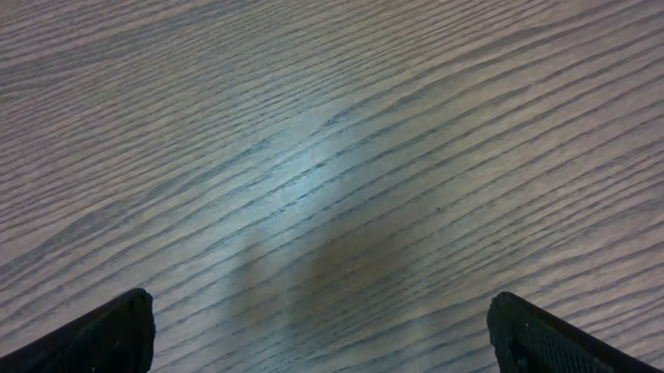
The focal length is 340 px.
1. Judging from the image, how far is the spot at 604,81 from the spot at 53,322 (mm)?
~335 millimeters
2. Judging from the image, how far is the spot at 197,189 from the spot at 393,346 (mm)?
~136 millimeters
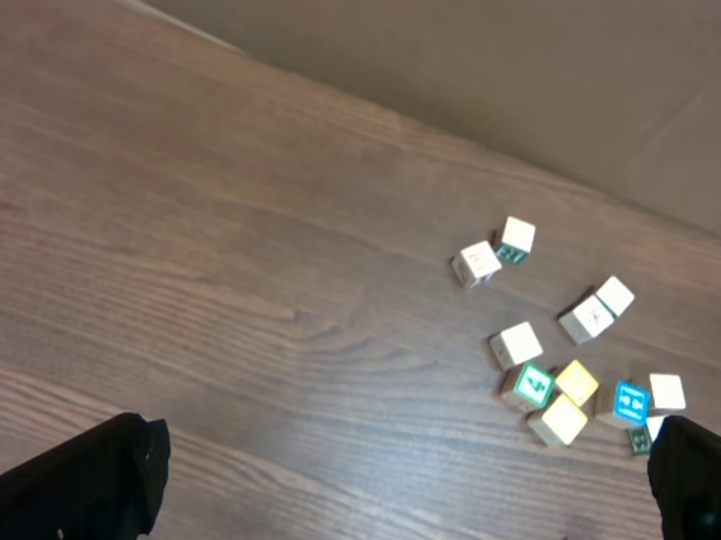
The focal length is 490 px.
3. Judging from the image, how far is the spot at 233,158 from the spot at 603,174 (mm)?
~395 millimeters
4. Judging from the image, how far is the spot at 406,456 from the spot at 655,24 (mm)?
~403 millimeters
